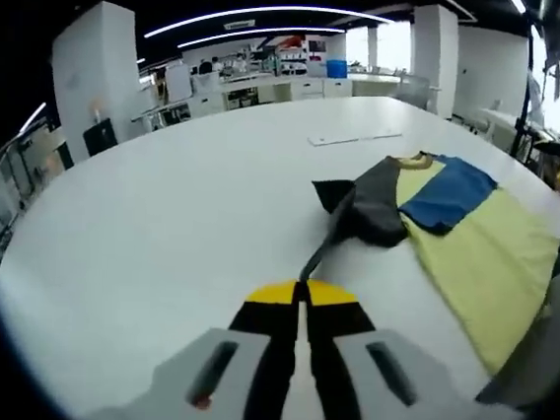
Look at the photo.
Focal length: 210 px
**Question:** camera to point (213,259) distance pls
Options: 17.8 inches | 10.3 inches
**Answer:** 10.3 inches

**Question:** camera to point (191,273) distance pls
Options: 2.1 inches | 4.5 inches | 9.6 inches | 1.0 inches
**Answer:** 9.6 inches

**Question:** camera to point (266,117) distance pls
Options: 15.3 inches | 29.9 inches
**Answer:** 29.9 inches

